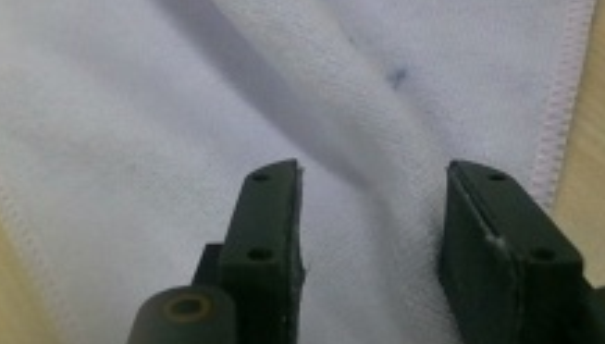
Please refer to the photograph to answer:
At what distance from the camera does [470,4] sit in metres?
0.14

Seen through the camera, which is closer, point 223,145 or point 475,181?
point 475,181

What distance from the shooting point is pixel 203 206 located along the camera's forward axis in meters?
0.12

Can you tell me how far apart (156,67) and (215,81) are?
0.053 feet

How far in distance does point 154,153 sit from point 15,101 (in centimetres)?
4.1

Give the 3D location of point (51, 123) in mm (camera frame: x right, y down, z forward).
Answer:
(-57, -11, 138)

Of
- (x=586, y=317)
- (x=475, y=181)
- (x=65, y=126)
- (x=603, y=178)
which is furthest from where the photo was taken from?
(x=65, y=126)

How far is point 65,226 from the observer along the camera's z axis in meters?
0.12

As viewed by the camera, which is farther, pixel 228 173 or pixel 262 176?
pixel 228 173

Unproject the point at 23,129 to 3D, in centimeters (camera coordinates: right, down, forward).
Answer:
(-6.3, -1.0, 13.8)

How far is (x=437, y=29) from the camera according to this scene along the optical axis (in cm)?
14.0

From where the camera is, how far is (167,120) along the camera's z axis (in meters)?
0.13

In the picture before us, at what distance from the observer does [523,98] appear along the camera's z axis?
123 mm

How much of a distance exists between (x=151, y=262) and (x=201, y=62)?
51 millimetres

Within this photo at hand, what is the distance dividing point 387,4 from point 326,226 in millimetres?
64

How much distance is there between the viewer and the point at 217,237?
0.11 m

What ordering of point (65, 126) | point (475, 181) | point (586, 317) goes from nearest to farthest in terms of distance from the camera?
1. point (586, 317)
2. point (475, 181)
3. point (65, 126)

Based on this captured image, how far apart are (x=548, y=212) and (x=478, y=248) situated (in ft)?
0.11

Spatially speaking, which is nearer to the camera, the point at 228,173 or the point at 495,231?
the point at 495,231

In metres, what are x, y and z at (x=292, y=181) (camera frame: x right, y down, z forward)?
(-0.001, 0.001, 0.093)

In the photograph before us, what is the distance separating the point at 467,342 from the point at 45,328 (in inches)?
3.22

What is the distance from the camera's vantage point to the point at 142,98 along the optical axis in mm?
139

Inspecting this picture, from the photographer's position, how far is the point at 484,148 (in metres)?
0.12
